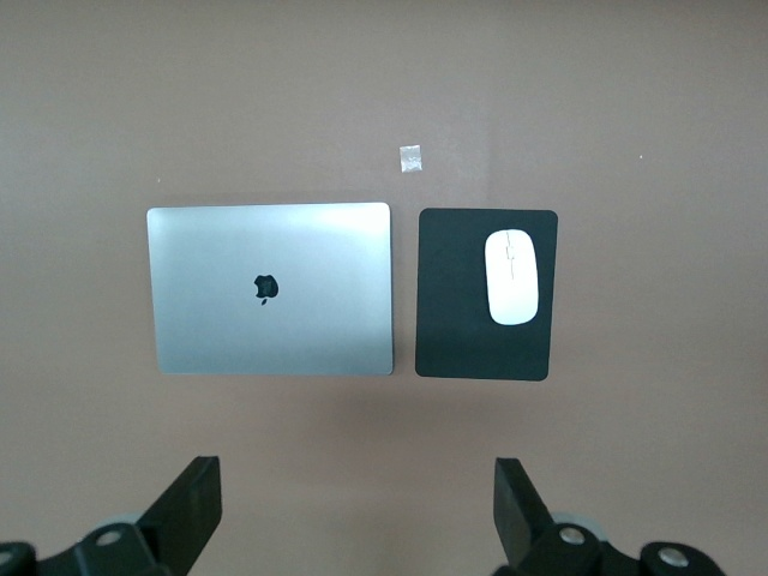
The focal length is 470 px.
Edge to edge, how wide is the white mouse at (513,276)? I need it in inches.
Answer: approximately 2.3 inches
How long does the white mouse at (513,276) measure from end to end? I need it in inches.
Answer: approximately 4.4 inches
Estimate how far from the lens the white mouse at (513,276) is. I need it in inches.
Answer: approximately 21.1 inches
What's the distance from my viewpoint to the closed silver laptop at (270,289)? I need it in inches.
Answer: approximately 22.6 inches
